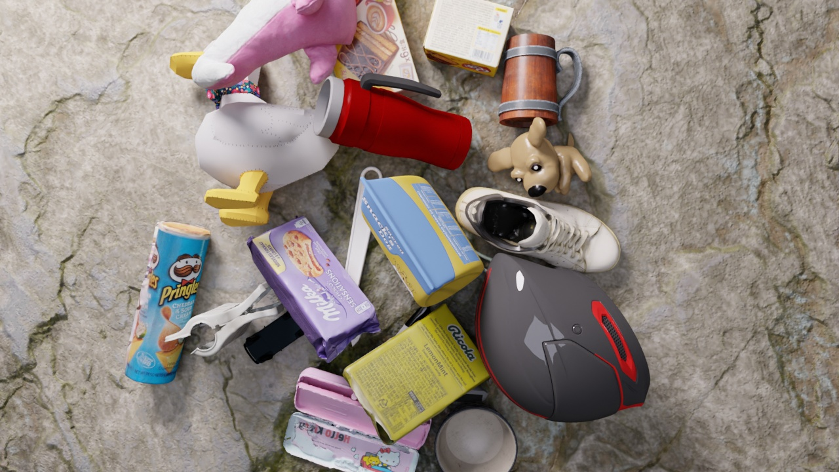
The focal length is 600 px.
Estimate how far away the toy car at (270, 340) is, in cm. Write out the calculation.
Edges: (249, 355), (295, 321)
Physical span ~ 8.4 cm
Span in the image = sqrt((295 - 249)**2 + (355 - 321)**2) = 57 px
Depth = focal length * physical span / span in the image = 600 * 8.4 / 57 = 88.4 cm
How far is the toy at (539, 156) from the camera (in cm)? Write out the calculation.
Edges: (487, 160), (591, 176)
Physical span ~ 14.4 cm
Span in the image = sqrt((591 - 487)**2 + (176 - 160)**2) = 105 px
Depth = focal length * physical span / span in the image = 600 * 14.4 / 105 = 82.3 cm
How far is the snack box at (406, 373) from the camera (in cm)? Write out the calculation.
Edges: (363, 408), (470, 338)
Physical span ~ 17.5 cm
Span in the image = sqrt((470 - 363)**2 + (408 - 338)**2) = 128 px
Depth = focal length * physical span / span in the image = 600 * 17.5 / 128 = 82.0 cm
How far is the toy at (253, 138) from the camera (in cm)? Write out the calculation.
Edges: (257, 68), (255, 225)
Physical span ~ 21.6 cm
Span in the image = sqrt((257 - 255)**2 + (225 - 68)**2) = 157 px
Depth = focal length * physical span / span in the image = 600 * 21.6 / 157 = 82.5 cm
